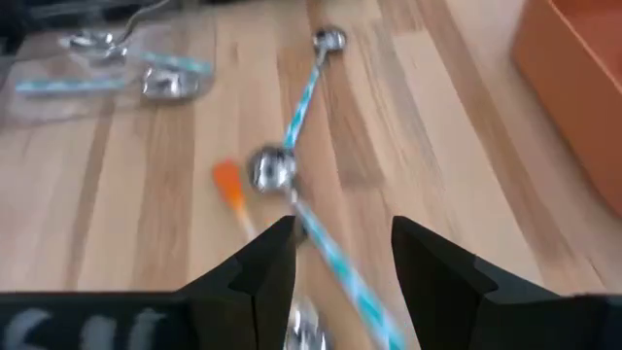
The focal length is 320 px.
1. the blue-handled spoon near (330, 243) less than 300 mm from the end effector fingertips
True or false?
True
